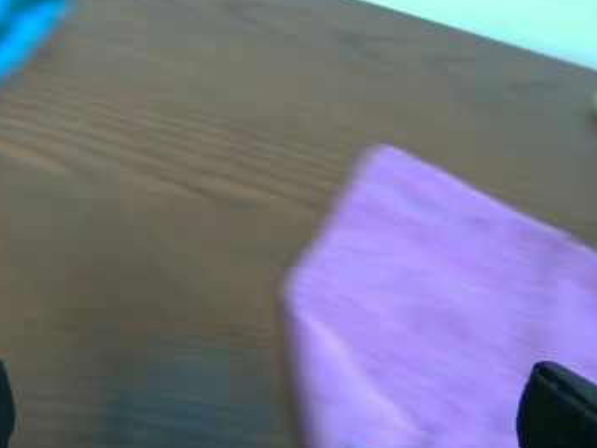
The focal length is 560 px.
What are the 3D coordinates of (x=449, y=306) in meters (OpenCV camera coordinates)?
(0.088, 0.048, 0.337)

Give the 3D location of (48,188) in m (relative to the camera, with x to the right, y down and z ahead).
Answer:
(-0.134, -0.019, 0.288)

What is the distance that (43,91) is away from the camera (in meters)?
0.336

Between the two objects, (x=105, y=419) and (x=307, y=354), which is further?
(x=307, y=354)

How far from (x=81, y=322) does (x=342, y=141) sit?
237 millimetres

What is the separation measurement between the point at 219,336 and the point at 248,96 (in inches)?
8.08

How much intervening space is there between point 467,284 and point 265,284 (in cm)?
13.5

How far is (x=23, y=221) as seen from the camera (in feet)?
0.881

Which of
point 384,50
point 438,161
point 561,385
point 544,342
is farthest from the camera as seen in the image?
point 384,50

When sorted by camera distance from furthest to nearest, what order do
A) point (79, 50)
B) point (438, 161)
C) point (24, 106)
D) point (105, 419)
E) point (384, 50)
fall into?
point (384, 50), point (438, 161), point (79, 50), point (24, 106), point (105, 419)

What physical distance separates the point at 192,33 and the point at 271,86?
0.082 metres

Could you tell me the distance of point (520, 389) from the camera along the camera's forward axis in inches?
12.37

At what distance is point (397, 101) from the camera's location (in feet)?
1.583

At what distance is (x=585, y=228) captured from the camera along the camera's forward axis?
0.451m

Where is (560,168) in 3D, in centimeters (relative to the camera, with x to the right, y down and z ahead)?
(22.9, -5.0, 50.1)

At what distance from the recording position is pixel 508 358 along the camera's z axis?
32.6 cm

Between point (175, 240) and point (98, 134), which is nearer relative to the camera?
point (175, 240)

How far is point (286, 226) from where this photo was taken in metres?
0.333

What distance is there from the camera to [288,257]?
316 millimetres

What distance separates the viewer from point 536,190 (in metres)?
0.462

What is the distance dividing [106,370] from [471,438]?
0.579 feet

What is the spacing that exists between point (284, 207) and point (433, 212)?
113 millimetres

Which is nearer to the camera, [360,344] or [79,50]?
[360,344]
